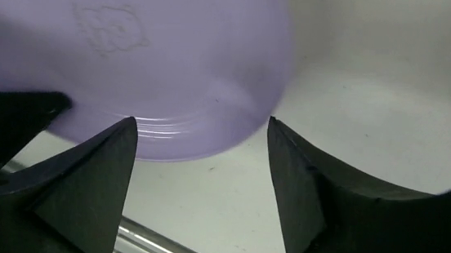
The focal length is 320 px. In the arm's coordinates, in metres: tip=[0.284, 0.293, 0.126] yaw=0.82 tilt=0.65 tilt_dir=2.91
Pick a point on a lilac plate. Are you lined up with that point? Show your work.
Lilac plate: pixel (108, 15)
Where the gripper would land, going straight down: (232, 94)
Gap right in the image ≈ -0.066 m
Gap up in the image ≈ 0.045 m
Image right, in the arm's axes = (cos(yaw), sin(yaw)) = (cos(0.82), sin(0.82)) = (0.682, 0.731)
Image up, in the arm's axes = (-sin(yaw), cos(yaw)) = (-0.731, 0.682)
Move = gap right × image right + gap up × image up = -0.066 × (0.682, 0.731) + 0.045 × (-0.731, 0.682) = (-0.078, -0.018) m
Target = tip + move = (0.284, 0.293) + (-0.078, -0.018) = (0.206, 0.275) m
Distance to move = √((-0.078)² + (-0.018)²) = 0.080 m
Lined up (within 0.02 m)? 0.080 ≥ 0.02, so no
